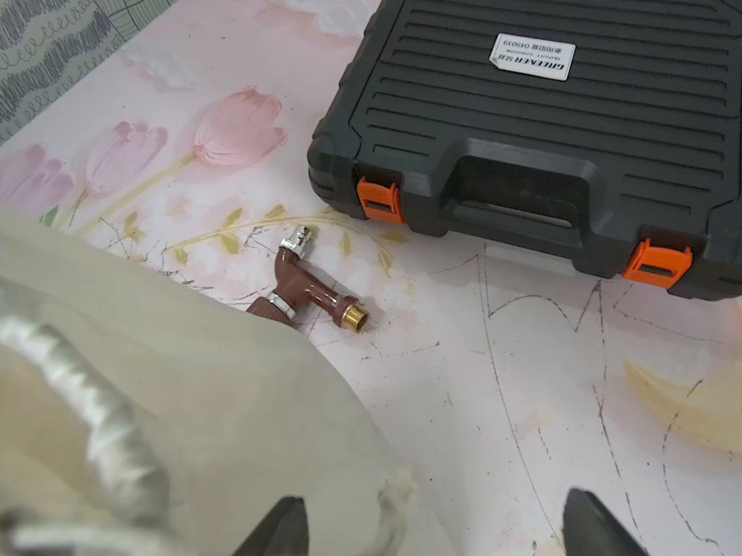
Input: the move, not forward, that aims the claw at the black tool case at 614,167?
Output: right by 13.5 centimeters and up by 1.7 centimeters
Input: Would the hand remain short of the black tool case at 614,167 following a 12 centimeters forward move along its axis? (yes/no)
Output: yes
